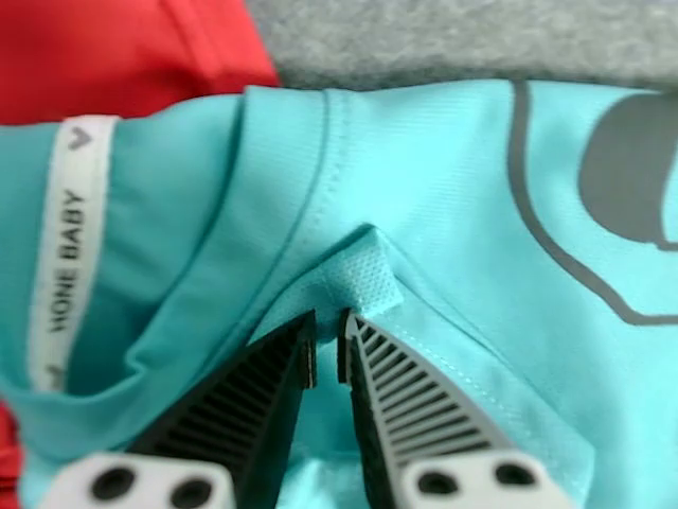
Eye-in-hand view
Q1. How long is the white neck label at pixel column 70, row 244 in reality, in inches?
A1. It's about 2.8 in long.

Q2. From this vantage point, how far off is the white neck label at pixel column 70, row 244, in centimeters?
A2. That's 12.2 cm.

